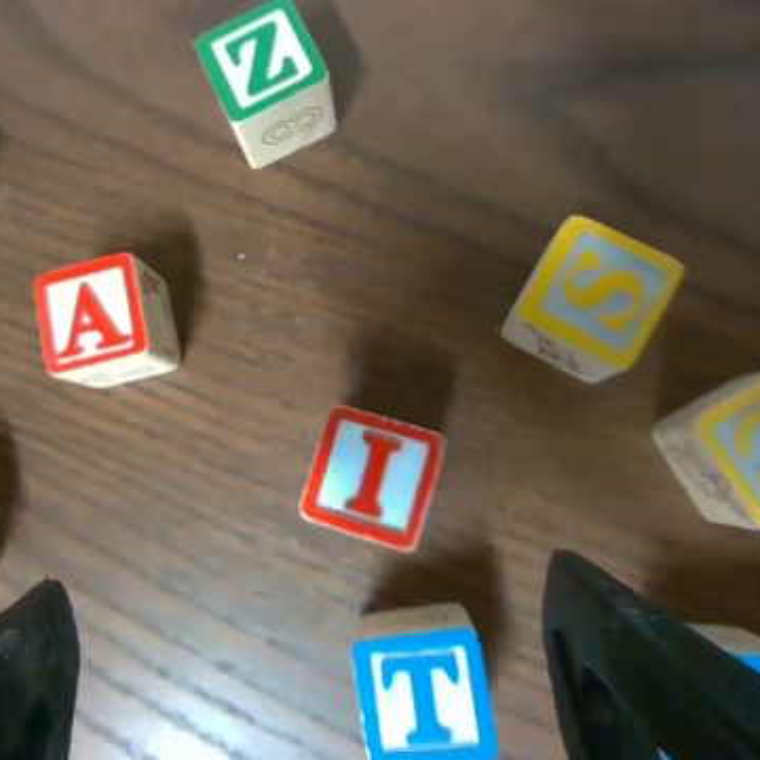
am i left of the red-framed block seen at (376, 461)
yes
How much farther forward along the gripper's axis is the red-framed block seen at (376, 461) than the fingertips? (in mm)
73 mm
